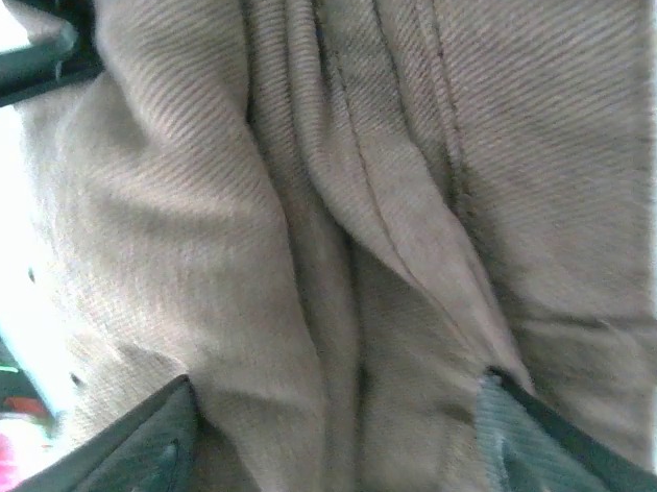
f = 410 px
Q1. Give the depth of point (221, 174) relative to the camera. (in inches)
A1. Depth: 3 in.

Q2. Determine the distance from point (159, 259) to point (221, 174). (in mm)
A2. I'd say 21 mm.

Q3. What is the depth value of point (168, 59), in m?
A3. The depth is 0.07 m.

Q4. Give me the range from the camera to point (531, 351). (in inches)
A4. 4 in, roughly.

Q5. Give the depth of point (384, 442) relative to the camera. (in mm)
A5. It's 120 mm away.

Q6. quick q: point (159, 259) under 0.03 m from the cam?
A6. no

